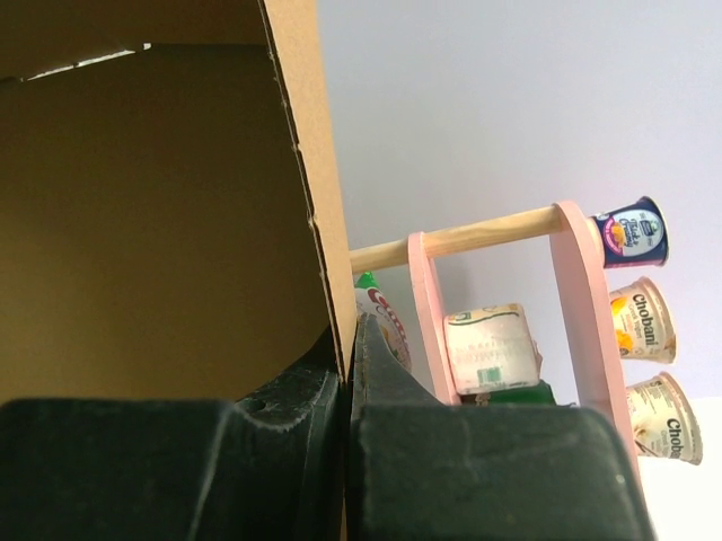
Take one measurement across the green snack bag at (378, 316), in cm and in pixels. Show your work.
True size ~ 14.5 cm
Opposite edges: (357, 281), (409, 369)
Apparent size = sqrt((409 - 357)**2 + (369 - 281)**2) = 102 px
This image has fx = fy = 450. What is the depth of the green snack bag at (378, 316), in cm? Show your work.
Distance from the camera = focal length * true size / apparent size = 450 * 14.5 / 102 = 64.0 cm
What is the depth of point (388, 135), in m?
0.607
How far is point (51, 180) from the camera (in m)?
0.174
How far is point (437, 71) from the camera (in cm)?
56.0
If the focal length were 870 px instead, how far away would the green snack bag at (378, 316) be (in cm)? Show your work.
Distance from the camera = focal length * true size / apparent size = 870 * 14.5 / 102 = 123.7 cm
